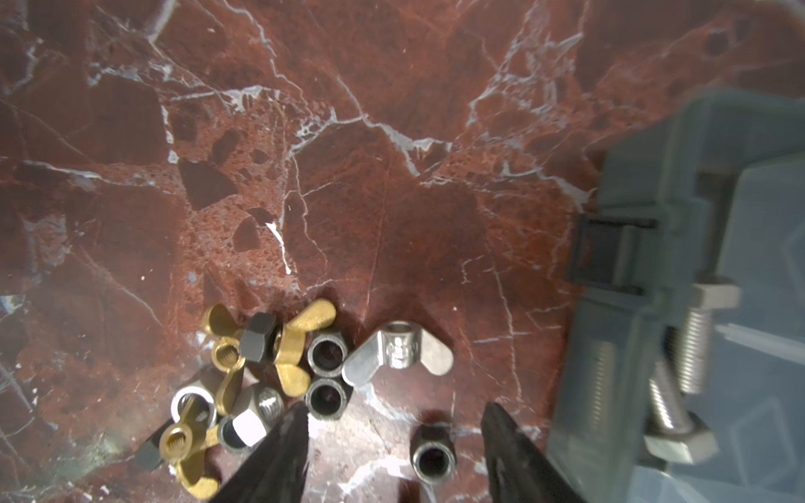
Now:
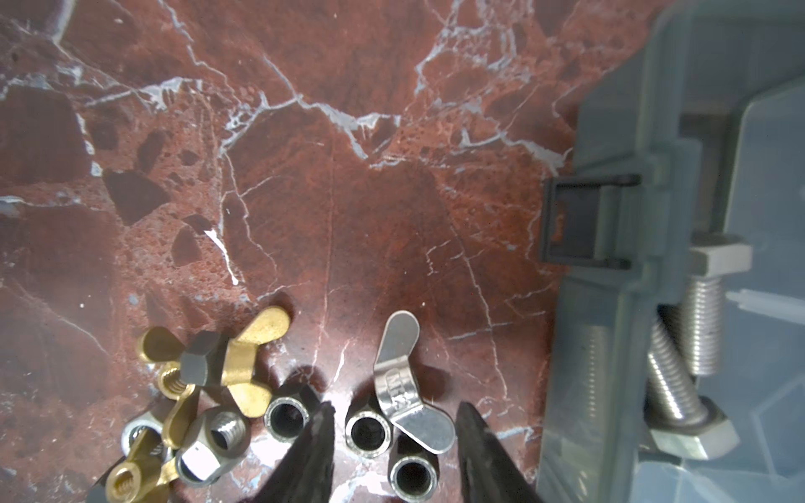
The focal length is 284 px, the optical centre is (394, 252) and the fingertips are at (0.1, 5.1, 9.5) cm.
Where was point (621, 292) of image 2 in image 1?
[635, 314]
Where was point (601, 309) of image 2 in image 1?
[615, 327]
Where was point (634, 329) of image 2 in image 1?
[644, 347]
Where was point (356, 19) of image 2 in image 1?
[422, 56]
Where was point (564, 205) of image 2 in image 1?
[591, 237]
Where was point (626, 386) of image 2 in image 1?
[633, 396]
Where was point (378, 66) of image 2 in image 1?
[437, 98]
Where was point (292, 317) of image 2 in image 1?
[337, 309]
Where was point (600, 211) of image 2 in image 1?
[621, 245]
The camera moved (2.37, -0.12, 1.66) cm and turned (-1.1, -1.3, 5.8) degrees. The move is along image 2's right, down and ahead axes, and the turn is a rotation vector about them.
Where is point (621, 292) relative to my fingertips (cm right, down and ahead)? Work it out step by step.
In image 1: (635, 314)
Lens distortion: small
Without the rotation = (635, 314) rotated by (1.1, 1.3, -5.8) degrees = (650, 284)
Disparity in x = 650 - 621 = 29 px
Pixels from centre = 650 - 394 = 256 px
Depth = (focal length * move right - pixels from centre * move ahead) / disparity = (284 * 2.37 - 256 * 1.66) / 29 = (673.08 - 424.96) / 29 = 248.12 / 29 = 8.6 cm
Right of the camera = (x - centre x) * depth / focal length = (621 - 394) * 8.6 / 284 = 6.9 cm
Down from the camera = (y - centre y) * depth / focal length = (292 - 252) * 8.6 / 284 = 1.2 cm
From the fingertips = (right, down, depth) - fingertips = (6.9, 1.2, 8.6) - (0.1, 5.1, 9.5) = (6.8, -3.9, -0.9) cm
Between the fingers? no
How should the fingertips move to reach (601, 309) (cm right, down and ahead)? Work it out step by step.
In image 1: (615, 327)
Lens distortion: small
Without the rotation = (615, 327) rotated by (1.1, 1.3, -5.8) degrees = (631, 299)
Disparity in x = 631 - 601 = 30 px
Pixels from centre = 631 - 394 = 237 px
Depth = (focal length * move right - pixels from centre * move ahead) / disparity = (284 * 2.37 - 237 * 1.66) / 30 = (673.08 - 393.42) / 30 = 279.66 / 30 = 9.3 cm
Right of the camera = (x - centre x) * depth / focal length = (601 - 394) * 9.3 / 284 = 6.8 cm
Down from the camera = (y - centre y) * depth / focal length = (309 - 252) * 9.3 / 284 = 1.9 cm
From the fingertips = (right, down, depth) - fingertips = (6.8, 1.9, 9.3) - (0.1, 5.1, 9.5) = (6.7, -3.2, -0.2) cm
Between the fingers? no
